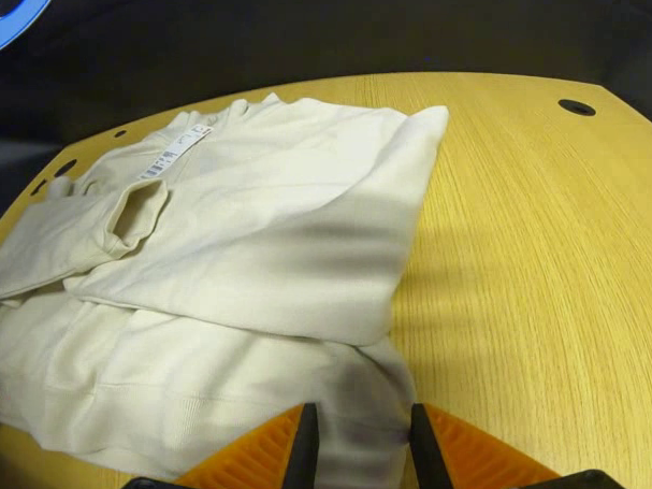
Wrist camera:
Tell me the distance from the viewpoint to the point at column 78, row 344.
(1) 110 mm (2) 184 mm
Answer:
(2)
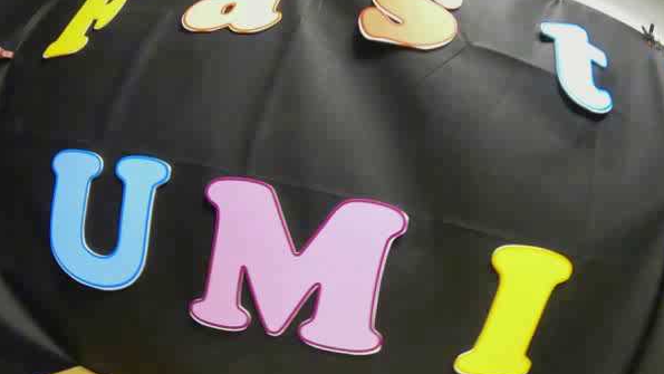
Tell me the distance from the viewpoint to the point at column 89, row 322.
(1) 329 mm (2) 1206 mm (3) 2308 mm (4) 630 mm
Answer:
(4)
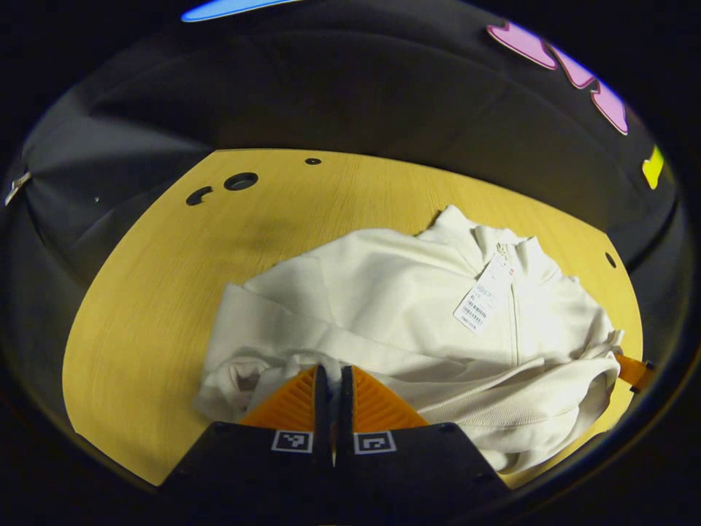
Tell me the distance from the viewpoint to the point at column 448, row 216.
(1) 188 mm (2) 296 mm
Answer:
(2)
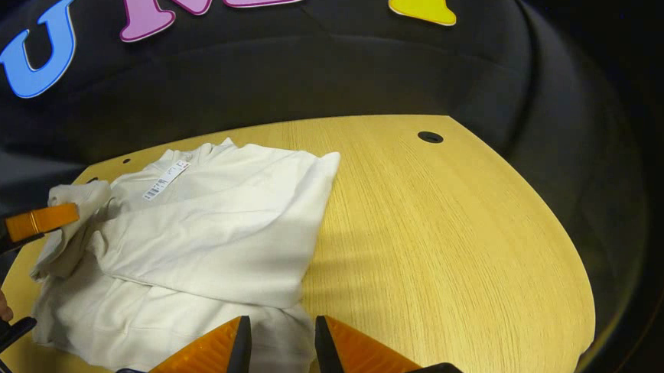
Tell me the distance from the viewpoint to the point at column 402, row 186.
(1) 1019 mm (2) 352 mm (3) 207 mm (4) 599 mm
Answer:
(2)
